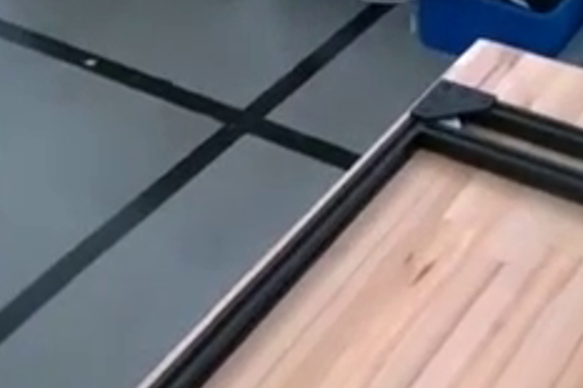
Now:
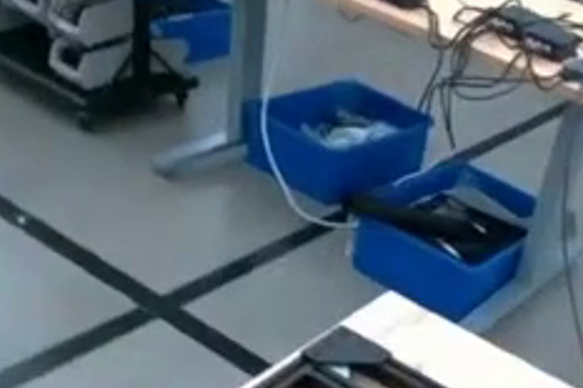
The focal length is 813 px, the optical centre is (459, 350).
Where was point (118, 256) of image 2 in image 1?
[191, 79]
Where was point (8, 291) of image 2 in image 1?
[101, 135]
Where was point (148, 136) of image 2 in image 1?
out of view
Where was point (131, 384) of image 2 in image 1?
[238, 200]
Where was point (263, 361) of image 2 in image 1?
[355, 155]
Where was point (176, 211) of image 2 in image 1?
[233, 21]
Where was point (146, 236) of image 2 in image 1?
[211, 53]
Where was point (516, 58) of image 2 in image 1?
out of view
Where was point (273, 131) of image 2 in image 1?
out of view
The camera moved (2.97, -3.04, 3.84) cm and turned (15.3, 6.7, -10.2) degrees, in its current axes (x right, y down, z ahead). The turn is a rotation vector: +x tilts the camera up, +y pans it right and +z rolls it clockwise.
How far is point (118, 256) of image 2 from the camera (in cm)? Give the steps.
In image 1: (191, 79)
Lens distortion: small
With the camera's turn undone = (191, 79) rotated by (-15.3, -6.7, 10.2) degrees = (134, 248)
Shift in x = 134 − 118 = 16 px
Pixels from centre = 134 − 459 = -325 px
Depth = (focal length × move right − pixels from centre × move ahead) ÷ shift = (813 × 2.97 − (-325) × 3.84) ÷ 16 = (2414.61 − (-1248)) ÷ 16 = 3662.61 ÷ 16 = 228.9 cm
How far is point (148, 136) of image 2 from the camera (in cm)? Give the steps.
In image 1: out of view, so can't triangulate
Depth by eye ≈ 290.5 cm
